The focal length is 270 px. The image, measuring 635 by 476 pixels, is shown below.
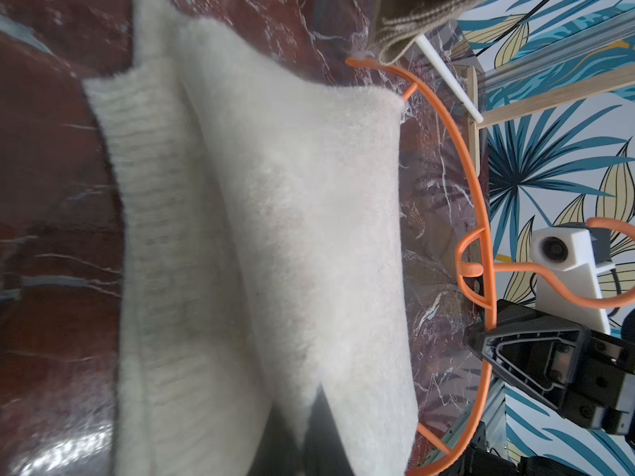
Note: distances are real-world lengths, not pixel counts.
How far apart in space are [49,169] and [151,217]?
0.149 feet

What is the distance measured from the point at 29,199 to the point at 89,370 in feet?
0.257

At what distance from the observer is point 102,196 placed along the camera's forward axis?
12.6 centimetres

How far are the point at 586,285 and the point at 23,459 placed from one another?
0.375 metres

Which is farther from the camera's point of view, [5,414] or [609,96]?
[609,96]

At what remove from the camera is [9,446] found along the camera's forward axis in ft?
0.330

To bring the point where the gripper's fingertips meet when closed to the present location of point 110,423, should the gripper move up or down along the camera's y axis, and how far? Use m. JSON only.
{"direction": "down", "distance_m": 0.036}

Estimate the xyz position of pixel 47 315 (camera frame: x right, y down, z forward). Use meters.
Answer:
(-0.121, 0.032, 0.110)

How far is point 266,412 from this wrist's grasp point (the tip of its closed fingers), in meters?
0.062

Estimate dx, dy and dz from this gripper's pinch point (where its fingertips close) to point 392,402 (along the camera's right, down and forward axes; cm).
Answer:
(5.0, 3.9, 6.4)

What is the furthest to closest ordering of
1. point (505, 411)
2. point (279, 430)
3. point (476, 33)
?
point (505, 411), point (476, 33), point (279, 430)

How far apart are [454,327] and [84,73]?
1.779ft

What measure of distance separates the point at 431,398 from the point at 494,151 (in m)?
0.645

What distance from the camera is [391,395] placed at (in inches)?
6.28

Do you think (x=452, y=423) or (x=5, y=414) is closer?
(x=5, y=414)

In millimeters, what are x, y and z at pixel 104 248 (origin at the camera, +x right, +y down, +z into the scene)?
(-107, 5, 126)

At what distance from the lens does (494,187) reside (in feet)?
2.463

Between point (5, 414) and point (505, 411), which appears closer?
point (5, 414)

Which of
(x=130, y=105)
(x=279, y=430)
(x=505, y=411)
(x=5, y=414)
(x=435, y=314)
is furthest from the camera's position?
(x=505, y=411)

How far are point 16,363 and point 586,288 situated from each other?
37.6 centimetres

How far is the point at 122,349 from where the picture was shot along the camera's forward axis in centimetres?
13.0

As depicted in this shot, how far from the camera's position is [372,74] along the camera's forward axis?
0.318 metres

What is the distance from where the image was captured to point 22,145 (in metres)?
0.106

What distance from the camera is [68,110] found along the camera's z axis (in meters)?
0.118

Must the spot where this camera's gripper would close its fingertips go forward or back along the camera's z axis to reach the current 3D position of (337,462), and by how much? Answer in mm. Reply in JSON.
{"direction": "back", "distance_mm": 36}

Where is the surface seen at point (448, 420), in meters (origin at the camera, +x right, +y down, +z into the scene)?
(0.202, 0.267, 0.433)

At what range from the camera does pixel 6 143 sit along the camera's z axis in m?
0.103
